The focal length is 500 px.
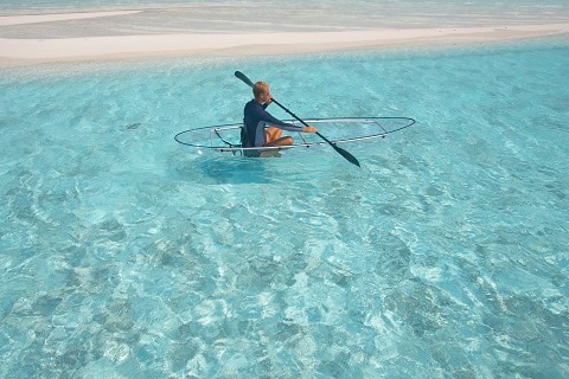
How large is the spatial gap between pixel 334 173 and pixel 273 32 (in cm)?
1795

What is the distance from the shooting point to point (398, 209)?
8.59m

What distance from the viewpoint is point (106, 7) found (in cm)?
4181

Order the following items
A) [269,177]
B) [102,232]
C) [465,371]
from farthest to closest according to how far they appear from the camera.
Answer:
[269,177] → [102,232] → [465,371]

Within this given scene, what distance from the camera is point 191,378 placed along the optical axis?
5.19 m

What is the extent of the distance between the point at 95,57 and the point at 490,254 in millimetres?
17233

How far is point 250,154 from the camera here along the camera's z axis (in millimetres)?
9656

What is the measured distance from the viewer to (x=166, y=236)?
303 inches

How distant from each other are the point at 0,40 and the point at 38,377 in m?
22.9

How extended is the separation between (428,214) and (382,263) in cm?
175

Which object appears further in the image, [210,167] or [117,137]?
[117,137]

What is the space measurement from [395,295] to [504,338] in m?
1.32

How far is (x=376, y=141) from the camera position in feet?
36.5

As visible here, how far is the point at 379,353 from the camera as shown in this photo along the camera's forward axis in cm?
558

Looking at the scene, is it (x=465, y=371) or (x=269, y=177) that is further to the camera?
(x=269, y=177)

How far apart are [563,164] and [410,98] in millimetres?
5258

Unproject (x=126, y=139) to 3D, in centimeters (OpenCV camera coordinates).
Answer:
(-375, -119, 1167)

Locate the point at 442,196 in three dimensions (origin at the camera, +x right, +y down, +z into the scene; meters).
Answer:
(2.82, 0.12, 9.06)

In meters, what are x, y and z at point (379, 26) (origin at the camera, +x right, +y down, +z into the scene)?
(5.27, -9.02, 28.17)

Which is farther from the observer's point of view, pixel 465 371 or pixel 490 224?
pixel 490 224

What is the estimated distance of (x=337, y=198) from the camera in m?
8.85

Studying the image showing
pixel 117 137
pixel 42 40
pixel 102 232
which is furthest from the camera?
pixel 42 40

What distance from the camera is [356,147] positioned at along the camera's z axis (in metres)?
10.6
